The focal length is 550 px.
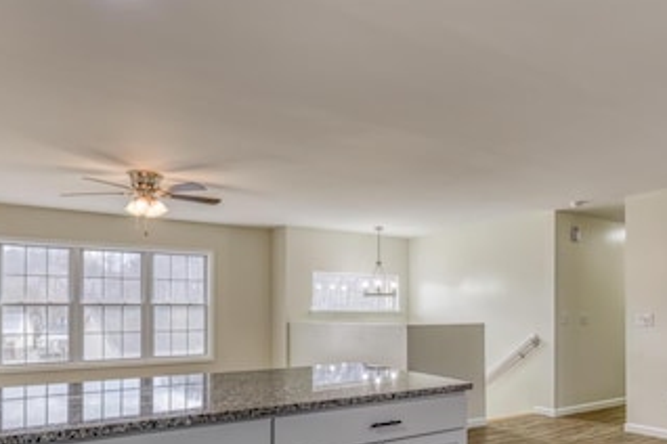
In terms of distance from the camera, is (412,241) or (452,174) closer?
(452,174)

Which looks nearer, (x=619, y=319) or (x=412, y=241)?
(x=619, y=319)

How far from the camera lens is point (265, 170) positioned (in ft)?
16.0

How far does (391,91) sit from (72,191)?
416 cm

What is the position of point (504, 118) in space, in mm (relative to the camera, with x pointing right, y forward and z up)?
(1074, 3355, 627)

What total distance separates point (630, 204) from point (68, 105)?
4.86 m

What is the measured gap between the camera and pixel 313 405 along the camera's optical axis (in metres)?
2.04

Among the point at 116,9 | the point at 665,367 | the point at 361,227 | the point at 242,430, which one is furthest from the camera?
the point at 361,227

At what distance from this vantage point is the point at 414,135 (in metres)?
3.75

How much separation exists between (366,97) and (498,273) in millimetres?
4494

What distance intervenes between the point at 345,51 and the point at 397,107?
2.37 ft

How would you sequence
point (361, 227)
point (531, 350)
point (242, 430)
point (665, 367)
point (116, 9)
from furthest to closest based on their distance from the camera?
point (361, 227) → point (531, 350) → point (665, 367) → point (116, 9) → point (242, 430)

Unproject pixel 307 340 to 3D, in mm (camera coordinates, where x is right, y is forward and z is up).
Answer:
(-304, 7567, -1662)

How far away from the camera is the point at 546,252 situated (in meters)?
6.23

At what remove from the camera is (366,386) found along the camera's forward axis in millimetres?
2363

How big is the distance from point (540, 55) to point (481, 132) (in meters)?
1.13

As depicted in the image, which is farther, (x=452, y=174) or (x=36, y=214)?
(x=36, y=214)

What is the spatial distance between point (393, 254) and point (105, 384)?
6593 mm

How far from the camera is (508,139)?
3744mm

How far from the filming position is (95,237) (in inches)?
290

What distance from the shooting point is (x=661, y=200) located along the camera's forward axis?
499 centimetres

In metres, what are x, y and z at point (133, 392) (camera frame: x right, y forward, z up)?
(-0.79, 2.33, -0.71)

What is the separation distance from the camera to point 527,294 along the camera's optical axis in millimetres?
6402
